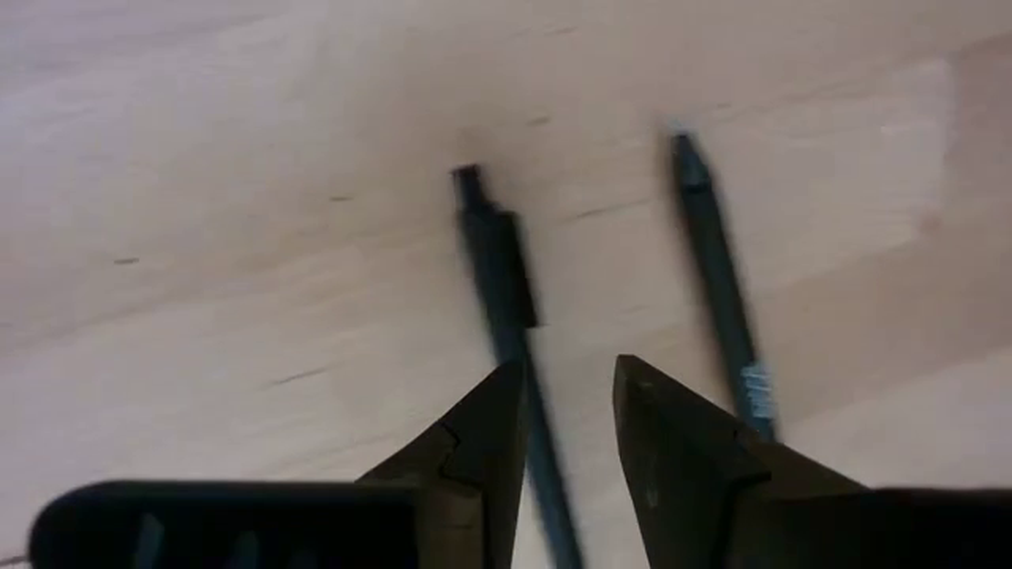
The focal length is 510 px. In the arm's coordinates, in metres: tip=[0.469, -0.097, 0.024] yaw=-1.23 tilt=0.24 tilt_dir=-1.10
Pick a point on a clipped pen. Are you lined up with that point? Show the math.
Clipped pen: at (505, 293)
Going straight down, the gripper lands at: (530, 340)
Gap right in the picture ≈ -0.007 m
Gap up in the picture ≈ 0.013 m
Picture right, in the arm's axes = (cos(yaw), sin(yaw)) = (cos(-1.23), sin(-1.23)) = (0.334, -0.942)
Picture up, in the arm's axes = (-sin(yaw), cos(yaw)) = (0.942, 0.334)
Move = gap right * picture right + gap up * picture up = -0.007 * (0.334, -0.942) + 0.013 * (0.942, 0.334) = (0.010, 0.011) m
Target = tip + move = (0.469, -0.097) + (0.010, 0.011) = (0.479, -0.086) m
Distance to move = sqrt(0.010^2 + 0.011^2) = 0.015 m
Lined up (within 0.02 m)? 0.015 < 0.02, so yes
